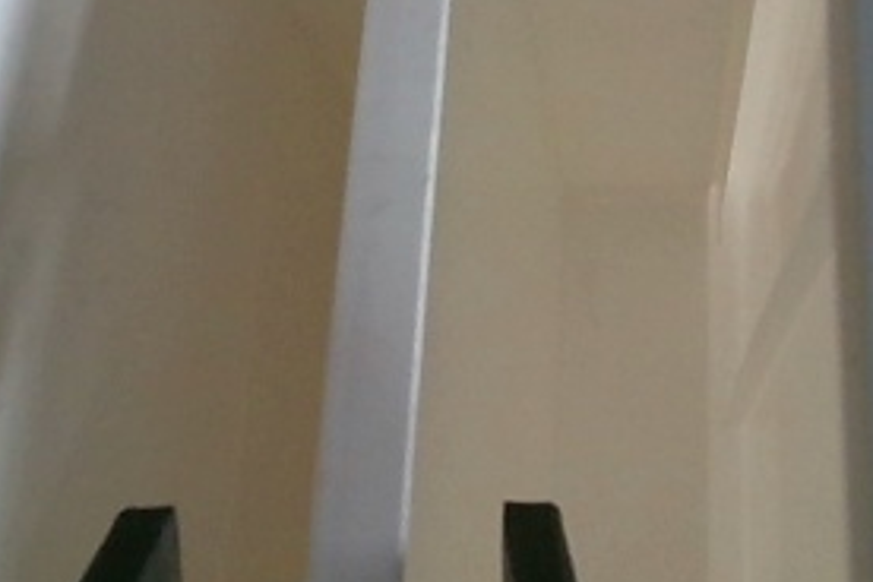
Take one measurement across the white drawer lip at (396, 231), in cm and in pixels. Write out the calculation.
Physical span ≈ 1.2 cm
Opposite edges: (342, 227), (430, 235)
Apparent span = √((430 - 342)² + (235 - 227)²) = 88 px
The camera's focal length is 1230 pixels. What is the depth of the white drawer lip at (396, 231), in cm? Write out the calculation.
Depth = focal length · physical span / apparent span = 1230 · 1.2 / 88 = 16.8 cm
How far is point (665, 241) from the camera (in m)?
0.458
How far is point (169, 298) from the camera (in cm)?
23.8
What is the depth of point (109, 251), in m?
0.217
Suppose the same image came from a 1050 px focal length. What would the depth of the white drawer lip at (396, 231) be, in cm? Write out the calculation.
Depth = focal length · physical span / apparent span = 1050 · 1.2 / 88 = 14.3 cm
